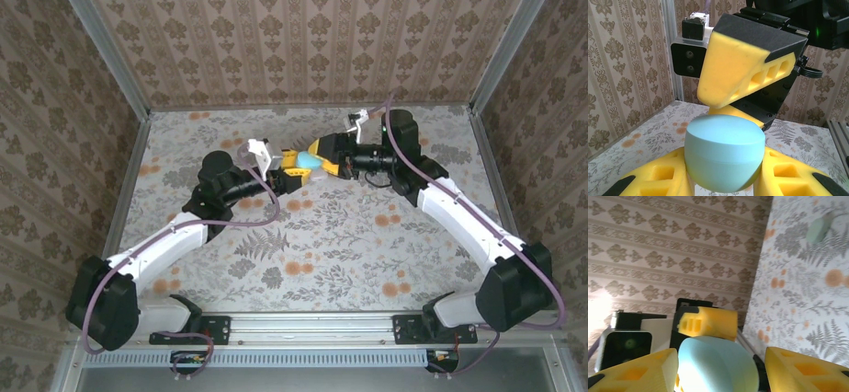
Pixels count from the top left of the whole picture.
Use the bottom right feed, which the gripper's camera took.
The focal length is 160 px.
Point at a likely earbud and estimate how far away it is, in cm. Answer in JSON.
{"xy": [818, 228], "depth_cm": 38.3}
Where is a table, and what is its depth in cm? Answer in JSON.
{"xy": [808, 318], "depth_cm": 40.8}
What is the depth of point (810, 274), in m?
0.417
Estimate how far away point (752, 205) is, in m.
0.694
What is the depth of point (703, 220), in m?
0.660
